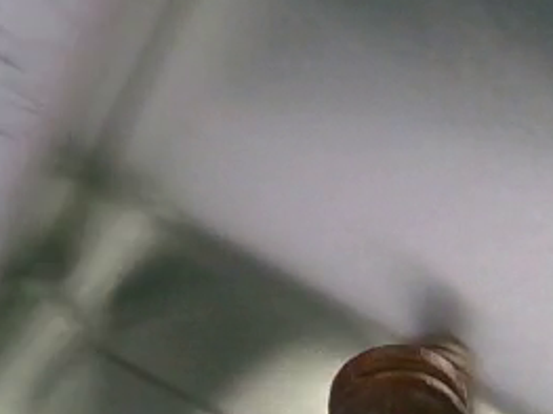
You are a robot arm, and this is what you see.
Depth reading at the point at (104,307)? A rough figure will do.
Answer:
191 millimetres
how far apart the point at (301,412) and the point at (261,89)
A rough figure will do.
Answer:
71 millimetres
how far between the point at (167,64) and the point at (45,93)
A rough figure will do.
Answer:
25 millimetres
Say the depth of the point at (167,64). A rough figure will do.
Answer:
160 millimetres
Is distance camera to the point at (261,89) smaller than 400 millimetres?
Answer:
yes
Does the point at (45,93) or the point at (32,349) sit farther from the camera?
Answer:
the point at (32,349)
